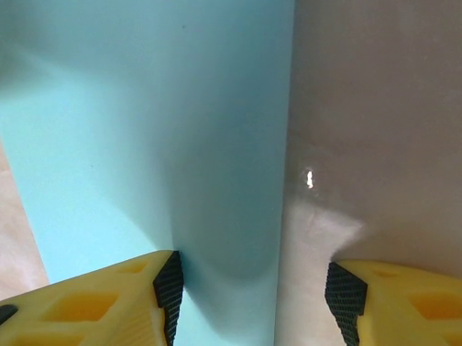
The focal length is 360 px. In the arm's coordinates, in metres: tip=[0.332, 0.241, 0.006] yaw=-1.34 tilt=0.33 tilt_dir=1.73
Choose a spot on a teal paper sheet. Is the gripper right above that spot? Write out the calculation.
Teal paper sheet: at (128, 28)
Going straight down, the gripper lands at: (262, 267)
Error right in the picture: about -0.029 m
Error up in the picture: about 0.059 m
Picture right, in the arm's axes = (cos(yaw), sin(yaw)) = (cos(-1.34), sin(-1.34)) = (0.229, -0.973)
Picture up, in the arm's axes = (-sin(yaw), cos(yaw)) = (0.973, 0.229)
Move = error right * picture right + error up * picture up = -0.029 * (0.229, -0.973) + 0.059 * (0.973, 0.229) = (0.051, 0.042) m
New position = tip + move = (0.332, 0.241) + (0.051, 0.042) = (0.383, 0.283) m
Distance to move = sqrt(0.051^2 + 0.042^2) = 0.066 m
Lined up (within 0.02 m)? 0.066 >= 0.02, so no
